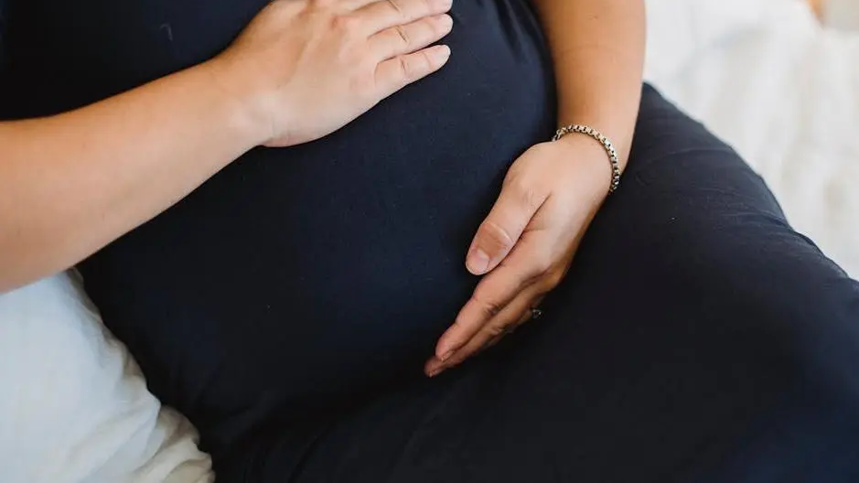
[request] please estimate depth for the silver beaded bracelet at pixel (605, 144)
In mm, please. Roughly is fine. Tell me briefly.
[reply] Estimated at 1063 millimetres.
